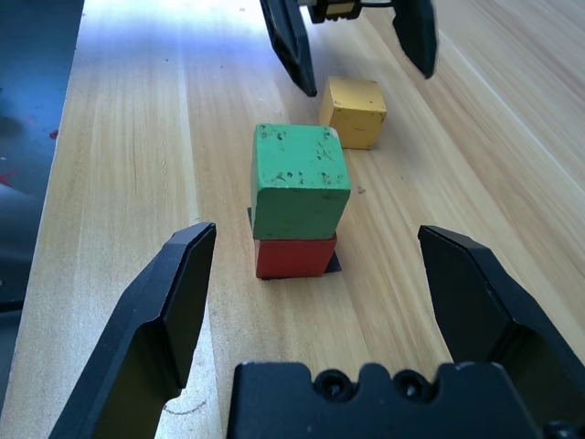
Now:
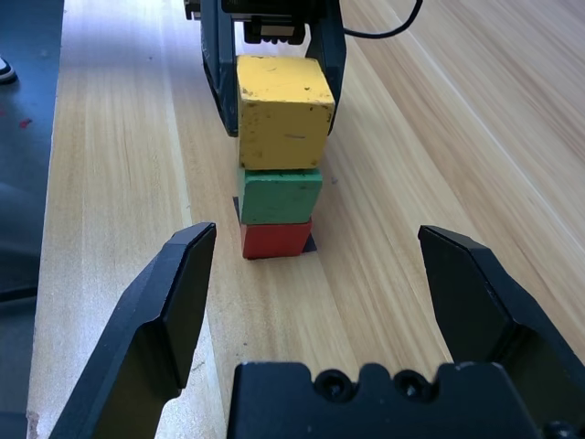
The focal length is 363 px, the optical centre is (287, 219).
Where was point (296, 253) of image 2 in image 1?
[317, 274]
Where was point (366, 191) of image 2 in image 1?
[398, 204]
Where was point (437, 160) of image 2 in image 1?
[478, 171]
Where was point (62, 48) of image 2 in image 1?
[76, 50]
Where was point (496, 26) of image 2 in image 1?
[540, 28]
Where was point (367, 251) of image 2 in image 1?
[400, 273]
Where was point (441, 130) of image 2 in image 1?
[483, 137]
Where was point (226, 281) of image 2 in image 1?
[235, 304]
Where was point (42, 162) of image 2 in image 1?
hidden
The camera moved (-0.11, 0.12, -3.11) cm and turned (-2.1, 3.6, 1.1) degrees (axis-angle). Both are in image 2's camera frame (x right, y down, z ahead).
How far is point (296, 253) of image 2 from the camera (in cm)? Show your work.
Same point in image 1: (317, 274)
Lens distortion: small
Corrected for the turn = (317, 274) rotated by (2.1, -3.6, -1.1) degrees = (295, 260)
Parallax in y = 260 - 253 = 7 px, too small to triangulate
Depth: about 24.6 cm
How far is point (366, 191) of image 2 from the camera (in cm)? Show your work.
Same point in image 1: (398, 204)
Lens distortion: small
Corrected for the turn = (398, 204) rotated by (2.1, -3.6, -1.1) degrees = (373, 189)
Parallax in x = 373 - 366 = 7 px, too small to triangulate
Depth: about 29.6 cm
